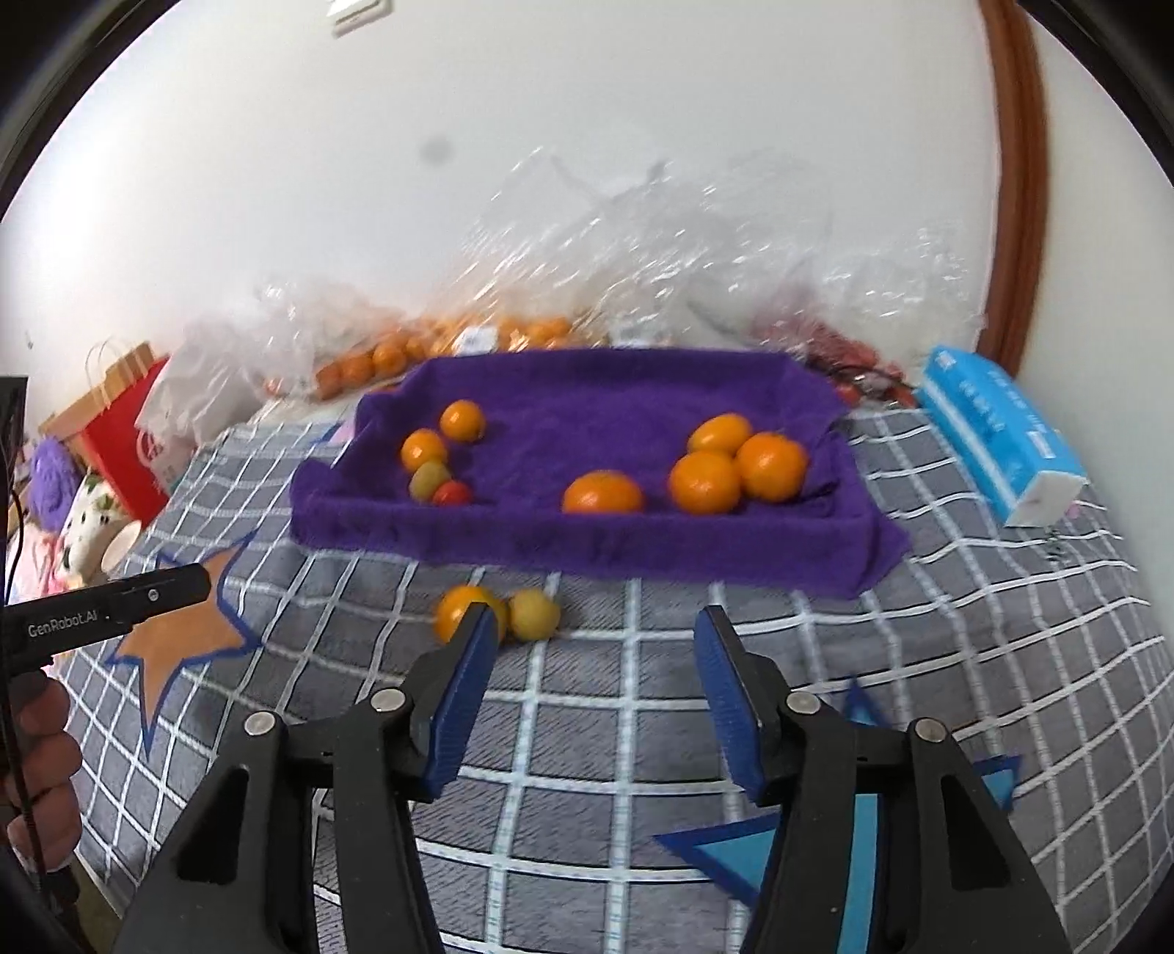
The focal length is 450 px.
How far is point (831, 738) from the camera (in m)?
0.06
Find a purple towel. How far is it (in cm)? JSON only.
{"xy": [564, 415], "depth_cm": 35.5}
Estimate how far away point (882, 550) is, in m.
0.22
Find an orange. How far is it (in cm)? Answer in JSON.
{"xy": [772, 465], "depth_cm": 24.3}
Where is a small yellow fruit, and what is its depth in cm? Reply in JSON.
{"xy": [536, 614], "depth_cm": 20.2}
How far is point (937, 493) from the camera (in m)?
0.25
